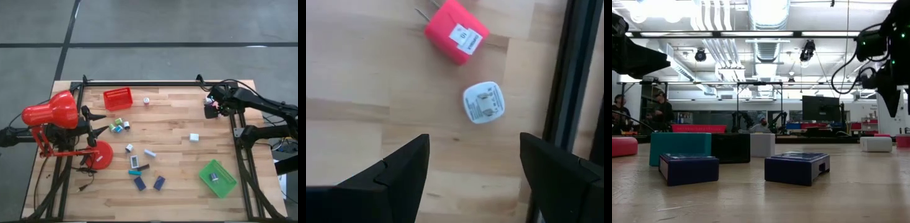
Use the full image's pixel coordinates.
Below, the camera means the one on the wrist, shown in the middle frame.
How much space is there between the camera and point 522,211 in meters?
0.207

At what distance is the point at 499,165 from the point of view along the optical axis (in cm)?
19.8

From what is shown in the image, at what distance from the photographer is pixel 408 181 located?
74 millimetres

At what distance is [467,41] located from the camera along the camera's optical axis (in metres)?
0.146

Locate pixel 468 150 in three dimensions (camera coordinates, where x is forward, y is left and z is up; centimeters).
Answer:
(19.4, -1.4, -3.8)

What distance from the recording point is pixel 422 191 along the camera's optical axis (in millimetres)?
93

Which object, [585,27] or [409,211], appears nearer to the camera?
[409,211]

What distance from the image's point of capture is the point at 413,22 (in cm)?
17.4

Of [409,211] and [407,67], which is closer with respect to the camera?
[409,211]

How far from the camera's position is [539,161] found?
3.28 inches

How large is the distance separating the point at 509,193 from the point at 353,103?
17.3 centimetres

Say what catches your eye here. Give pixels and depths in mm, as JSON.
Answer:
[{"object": "white plug", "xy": [484, 102], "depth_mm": 153}, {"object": "red plug", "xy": [456, 31], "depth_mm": 145}]

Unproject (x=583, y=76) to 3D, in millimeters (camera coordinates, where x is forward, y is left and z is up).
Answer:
(172, -112, 30)

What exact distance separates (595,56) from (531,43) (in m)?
0.065

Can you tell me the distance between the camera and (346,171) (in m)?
0.190

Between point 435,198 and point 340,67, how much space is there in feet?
0.487

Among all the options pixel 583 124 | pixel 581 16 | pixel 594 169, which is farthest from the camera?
pixel 583 124

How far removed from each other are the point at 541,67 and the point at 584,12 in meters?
0.055
